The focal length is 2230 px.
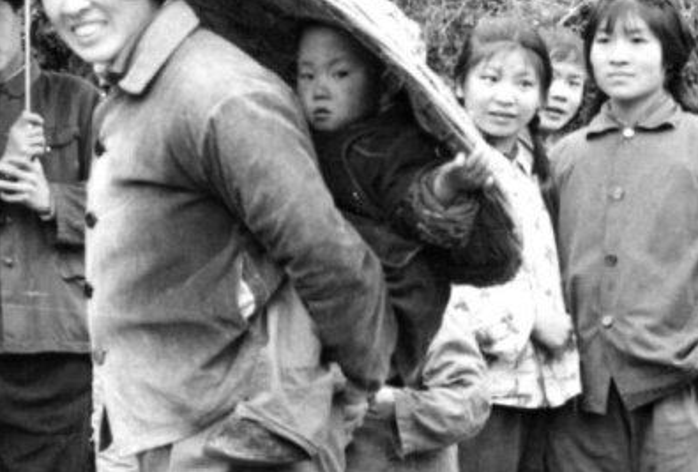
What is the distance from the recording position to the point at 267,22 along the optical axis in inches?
179

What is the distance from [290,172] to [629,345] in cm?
216

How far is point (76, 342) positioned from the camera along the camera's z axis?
6.16 meters

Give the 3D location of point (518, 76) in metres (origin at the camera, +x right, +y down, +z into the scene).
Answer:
(0.48, -0.45, 6.21)

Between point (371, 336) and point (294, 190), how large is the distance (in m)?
0.37

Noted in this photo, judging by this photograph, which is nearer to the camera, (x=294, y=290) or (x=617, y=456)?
(x=294, y=290)

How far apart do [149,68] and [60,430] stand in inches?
83.5

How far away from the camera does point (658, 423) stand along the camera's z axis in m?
6.11

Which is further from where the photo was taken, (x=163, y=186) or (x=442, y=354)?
(x=442, y=354)

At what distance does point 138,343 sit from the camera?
435cm

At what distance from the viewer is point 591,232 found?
20.6 feet

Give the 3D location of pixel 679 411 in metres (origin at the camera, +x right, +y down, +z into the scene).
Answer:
(0.91, 0.48, 6.10)

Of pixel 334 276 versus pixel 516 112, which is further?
pixel 516 112

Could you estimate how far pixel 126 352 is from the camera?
4364mm

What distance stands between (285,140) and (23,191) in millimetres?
2051

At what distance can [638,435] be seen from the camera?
20.2ft

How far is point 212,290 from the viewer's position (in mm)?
4297

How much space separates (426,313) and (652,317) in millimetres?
1674

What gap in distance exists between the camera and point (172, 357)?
4.32 meters

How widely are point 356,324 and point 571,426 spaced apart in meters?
2.05

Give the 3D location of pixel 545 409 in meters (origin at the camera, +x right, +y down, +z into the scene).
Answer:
(0.55, 0.48, 6.22)
